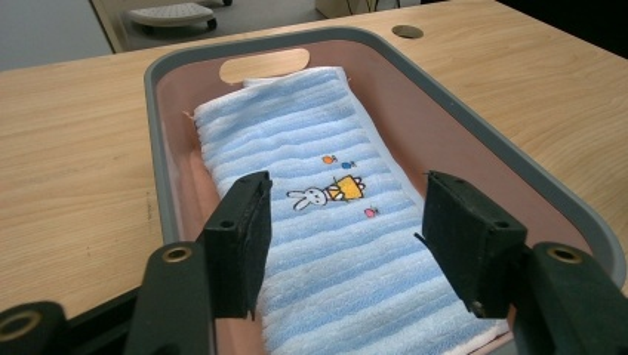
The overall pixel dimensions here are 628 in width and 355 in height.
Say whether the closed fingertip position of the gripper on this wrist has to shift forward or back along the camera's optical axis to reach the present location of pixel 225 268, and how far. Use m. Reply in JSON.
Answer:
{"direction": "back", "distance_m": 0.042}

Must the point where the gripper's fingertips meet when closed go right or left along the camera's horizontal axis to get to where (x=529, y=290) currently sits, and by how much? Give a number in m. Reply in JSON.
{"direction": "right", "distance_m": 0.034}

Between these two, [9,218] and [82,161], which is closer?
[9,218]

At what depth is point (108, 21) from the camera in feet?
3.764

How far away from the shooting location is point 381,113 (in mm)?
297

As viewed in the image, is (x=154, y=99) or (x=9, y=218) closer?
(x=154, y=99)

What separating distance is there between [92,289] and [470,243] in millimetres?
237

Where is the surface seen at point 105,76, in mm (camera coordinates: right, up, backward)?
(-252, 123, -386)

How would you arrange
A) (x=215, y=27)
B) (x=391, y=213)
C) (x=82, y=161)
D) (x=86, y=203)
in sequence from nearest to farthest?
(x=391, y=213)
(x=86, y=203)
(x=82, y=161)
(x=215, y=27)

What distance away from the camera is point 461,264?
0.081 metres

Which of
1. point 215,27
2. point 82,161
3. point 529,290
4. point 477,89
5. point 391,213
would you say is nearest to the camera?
point 529,290

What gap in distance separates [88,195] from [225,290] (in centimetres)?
25.4

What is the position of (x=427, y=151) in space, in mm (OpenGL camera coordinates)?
(89, 21, -252)

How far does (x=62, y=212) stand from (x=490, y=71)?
1.624 feet

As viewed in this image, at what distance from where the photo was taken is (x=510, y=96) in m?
0.385

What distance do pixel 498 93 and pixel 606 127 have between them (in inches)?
4.50

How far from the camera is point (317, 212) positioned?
0.232 m

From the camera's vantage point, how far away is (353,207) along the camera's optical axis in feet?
0.779

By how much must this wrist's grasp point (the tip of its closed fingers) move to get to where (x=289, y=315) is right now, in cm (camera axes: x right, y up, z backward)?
(-2.4, -7.0, -6.7)

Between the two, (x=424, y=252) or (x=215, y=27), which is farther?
(x=215, y=27)

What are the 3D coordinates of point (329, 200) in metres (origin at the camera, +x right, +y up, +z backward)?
(0.011, -0.017, -0.240)

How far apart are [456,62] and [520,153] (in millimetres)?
300

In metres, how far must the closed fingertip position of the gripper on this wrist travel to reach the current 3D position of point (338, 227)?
0.115

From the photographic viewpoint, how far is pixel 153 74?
0.229 metres

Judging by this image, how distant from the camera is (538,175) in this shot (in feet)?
0.573

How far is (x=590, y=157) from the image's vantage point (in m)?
0.317

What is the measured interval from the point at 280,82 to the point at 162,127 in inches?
4.91
